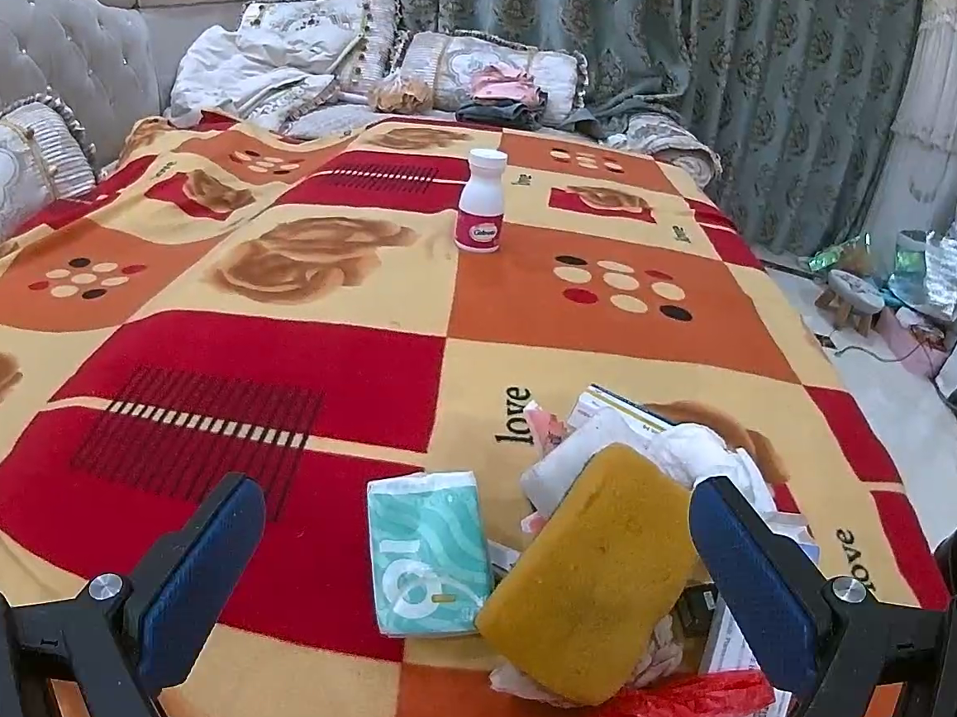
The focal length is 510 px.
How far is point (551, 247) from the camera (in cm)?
57.3
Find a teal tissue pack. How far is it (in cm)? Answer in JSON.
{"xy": [426, 534], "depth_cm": 22.0}
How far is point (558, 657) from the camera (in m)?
0.16
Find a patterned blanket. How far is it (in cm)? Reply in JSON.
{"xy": [257, 304], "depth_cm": 41.3}
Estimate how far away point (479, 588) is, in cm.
20.8
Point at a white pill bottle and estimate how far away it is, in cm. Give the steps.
Pixel: (482, 196)
Edges: (475, 251), (488, 149)
Apparent size = √((488 - 475)² + (251 - 149)²) = 103 px
Actual size ≈ 10.9 cm
Depth = focal length × actual size / apparent size = 510 × 10.9 / 103 = 54.0 cm
